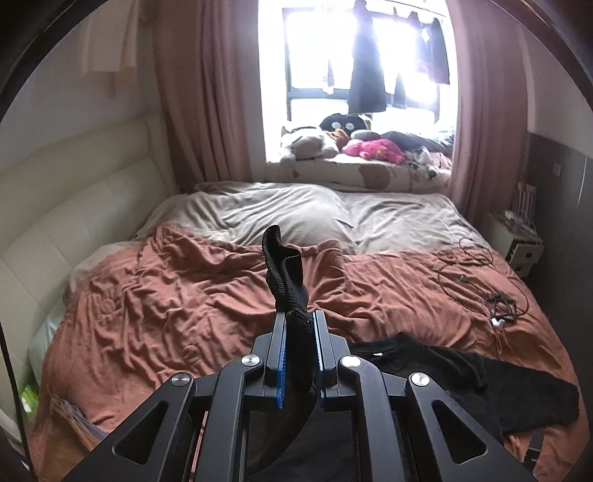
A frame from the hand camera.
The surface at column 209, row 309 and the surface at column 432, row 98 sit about 229.2 centimetres from each other.
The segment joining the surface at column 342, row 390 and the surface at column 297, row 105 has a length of 215.4 centimetres.
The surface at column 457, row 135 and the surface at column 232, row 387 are 159.6 centimetres apart.
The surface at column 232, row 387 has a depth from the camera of 6.5 centimetres.
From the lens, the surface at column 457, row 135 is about 100.6 centimetres away.
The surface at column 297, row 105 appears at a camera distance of 171.1 centimetres.
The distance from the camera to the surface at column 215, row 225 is 88.2 centimetres.
